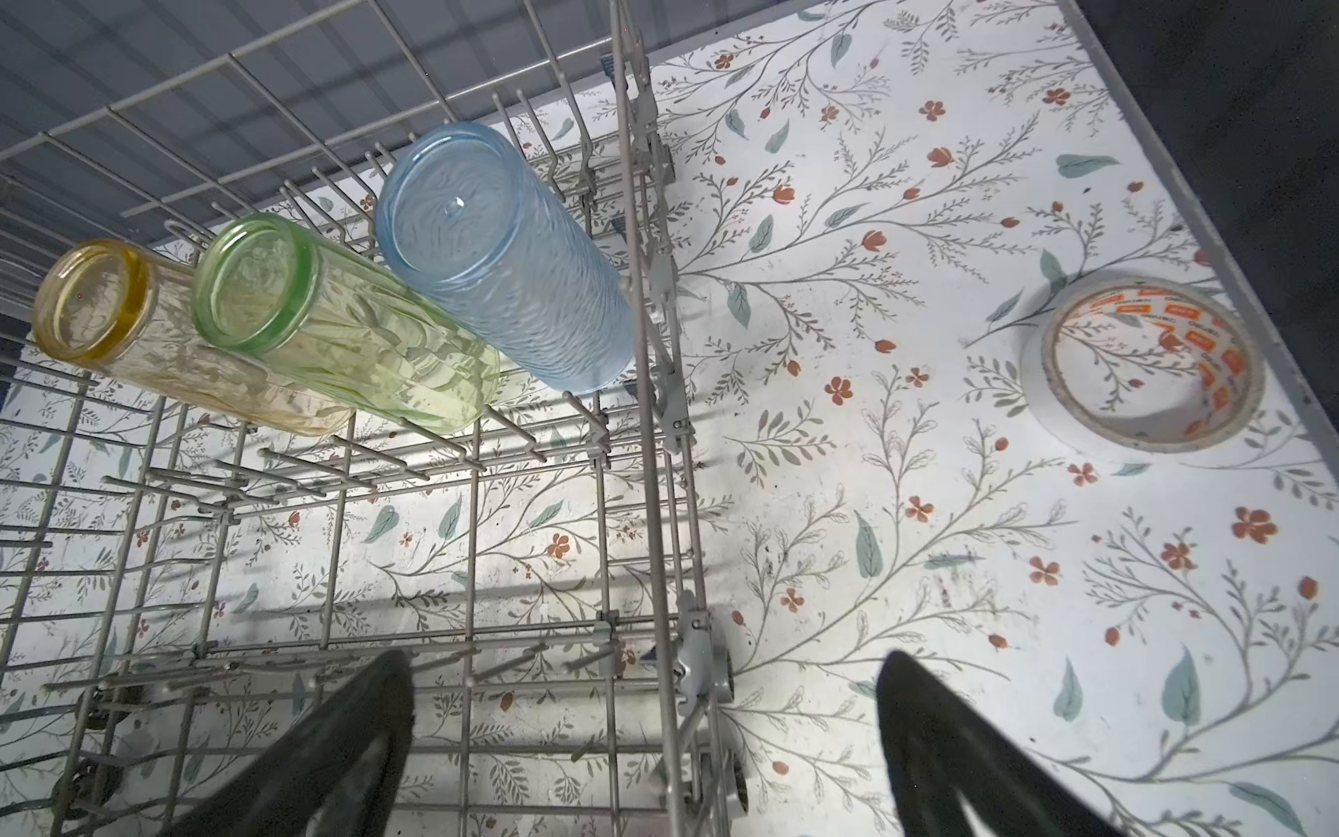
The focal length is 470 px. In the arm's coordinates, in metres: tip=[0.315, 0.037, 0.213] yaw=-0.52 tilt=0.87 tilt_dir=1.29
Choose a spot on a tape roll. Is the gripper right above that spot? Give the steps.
Tape roll: at (1146, 363)
Spot straight below the gripper: (682, 652)
Offset right in the image ≈ 0.237 m
Offset up in the image ≈ 0.127 m
Image right, in the arm's axes = (cos(yaw), sin(yaw)) = (cos(-0.52), sin(-0.52)) = (0.868, -0.497)
Image up, in the arm's axes = (-sin(yaw), cos(yaw)) = (0.497, 0.868)
Move = offset right × image right + offset up × image up = 0.237 × (0.868, -0.497) + 0.127 × (0.497, 0.868) = (0.269, -0.008) m
New position = tip + move = (0.315, 0.037) + (0.269, -0.008) = (0.584, 0.029) m
Distance to move = √(0.269² + (-0.008)²) = 0.269 m
Lined up (within 0.02 m)? 0.269 ≥ 0.02, so no
